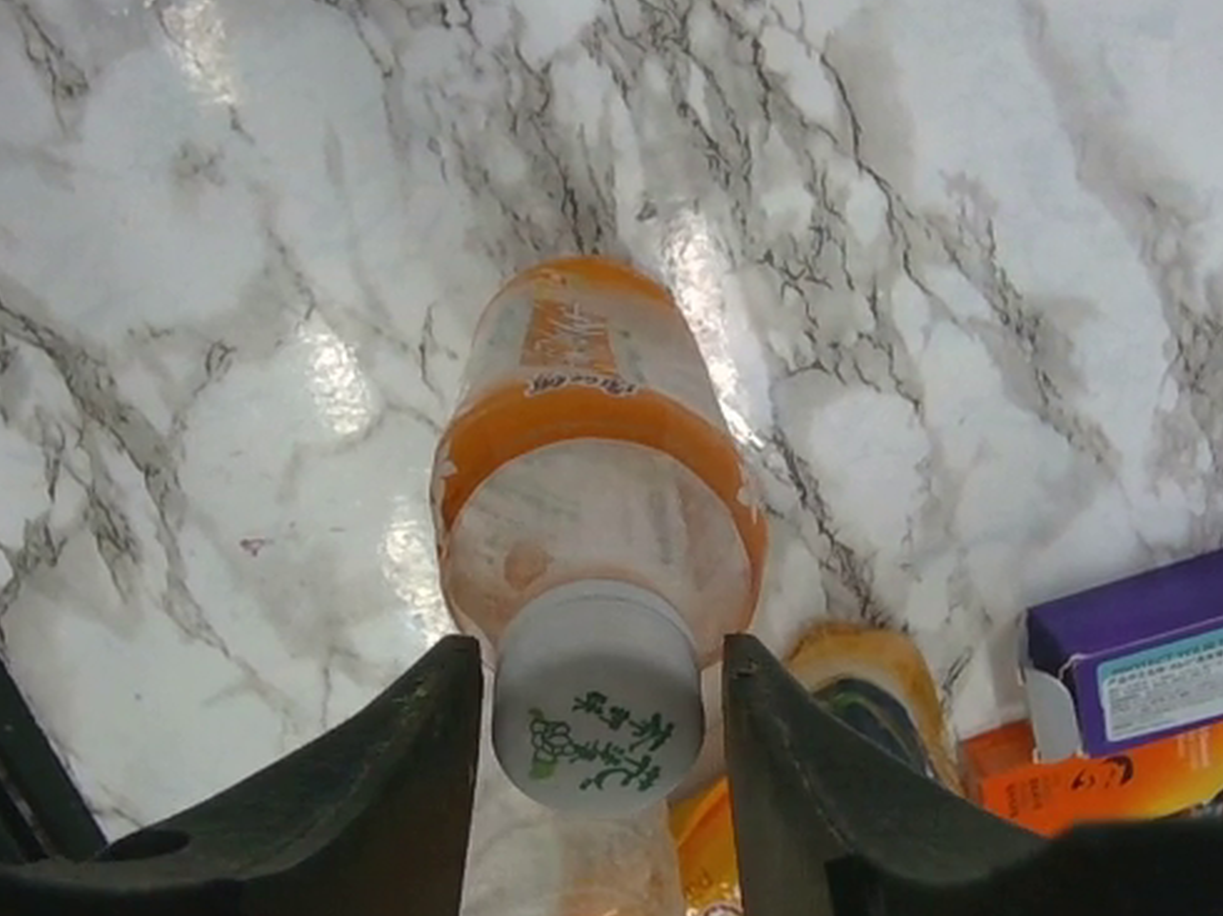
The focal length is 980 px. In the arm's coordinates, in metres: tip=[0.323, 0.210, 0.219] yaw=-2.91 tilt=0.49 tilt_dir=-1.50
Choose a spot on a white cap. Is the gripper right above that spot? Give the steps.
White cap: at (597, 670)
Going straight down, the gripper lands at: (600, 653)
Offset right in the picture ≈ -0.001 m
Offset up in the picture ≈ 0.008 m
Picture right, in the arm's axes = (cos(yaw), sin(yaw)) = (cos(-2.91), sin(-2.91)) = (-0.973, -0.230)
Picture up, in the arm's axes = (-sin(yaw), cos(yaw)) = (0.230, -0.973)
Move = offset right × picture right + offset up × picture up = -0.001 × (-0.973, -0.230) + 0.008 × (0.230, -0.973) = (0.003, -0.008) m
Goal = tip + move = (0.323, 0.210) + (0.003, -0.008) = (0.326, 0.202) m
Length of the move = √(0.003² + (-0.008)²) = 0.009 m
Lined up (within 0.02 m)? 0.009 < 0.02, so yes
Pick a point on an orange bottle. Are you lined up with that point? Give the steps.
Orange bottle: at (597, 512)
Going straight down, the gripper lands at: (600, 653)
Offset right in the picture ≈ 0.001 m
Offset up in the picture ≈ 0.017 m
Picture right, in the arm's axes = (cos(yaw), sin(yaw)) = (cos(-2.91), sin(-2.91)) = (-0.973, -0.230)
Picture up, in the arm's axes = (-sin(yaw), cos(yaw)) = (0.230, -0.973)
Move = offset right × picture right + offset up × picture up = 0.001 × (-0.973, -0.230) + 0.017 × (0.230, -0.973) = (0.003, -0.017) m
Goal = tip + move = (0.323, 0.210) + (0.003, -0.017) = (0.326, 0.193) m
Length of the move = √(0.003² + (-0.017)²) = 0.017 m
Lined up (within 0.02 m)? 0.017 < 0.02, so yes
